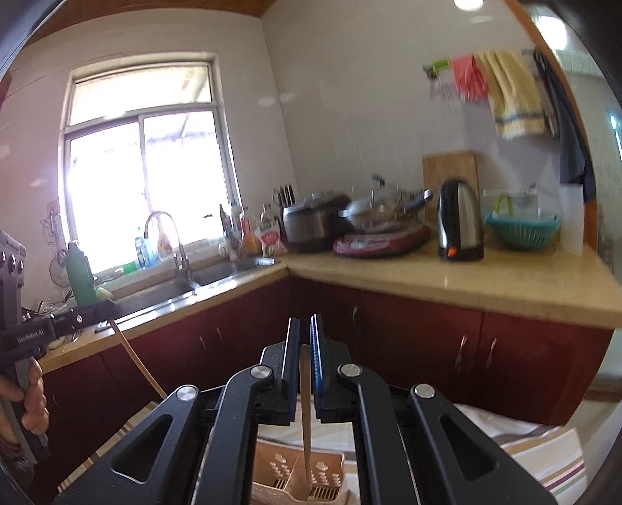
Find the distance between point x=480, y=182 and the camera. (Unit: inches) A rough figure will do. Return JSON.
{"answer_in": 28}
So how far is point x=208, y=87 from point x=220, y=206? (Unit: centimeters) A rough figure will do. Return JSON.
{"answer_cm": 100}
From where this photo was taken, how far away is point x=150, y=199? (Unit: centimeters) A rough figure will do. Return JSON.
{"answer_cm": 114}
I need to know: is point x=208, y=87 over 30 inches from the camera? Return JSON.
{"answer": true}
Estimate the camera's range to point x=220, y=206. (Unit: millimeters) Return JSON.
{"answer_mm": 1209}
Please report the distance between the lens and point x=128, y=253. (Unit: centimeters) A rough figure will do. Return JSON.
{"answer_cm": 107}
